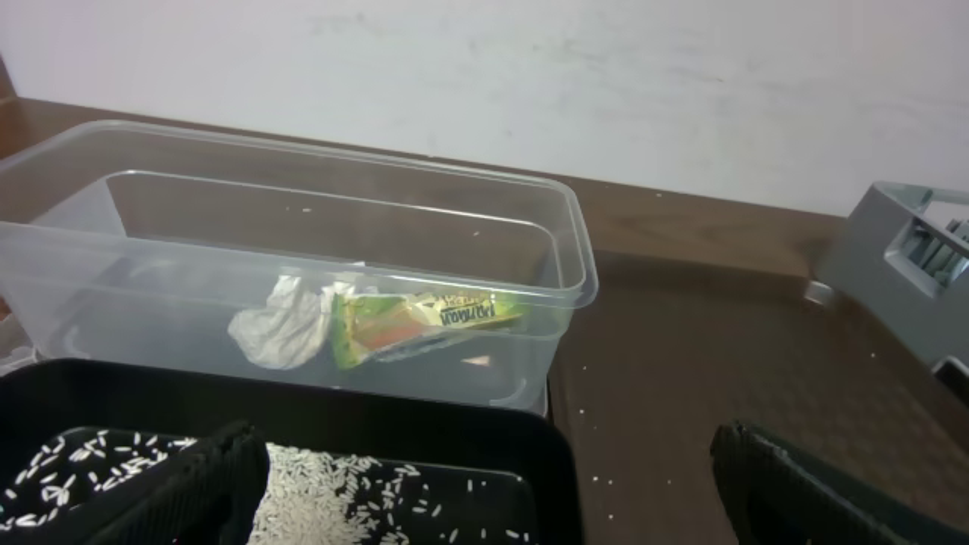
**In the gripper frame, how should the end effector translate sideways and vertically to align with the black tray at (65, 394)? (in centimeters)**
Left: 21 cm, down: 9 cm.

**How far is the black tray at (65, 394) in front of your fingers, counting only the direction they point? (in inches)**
Roughly 5 in.

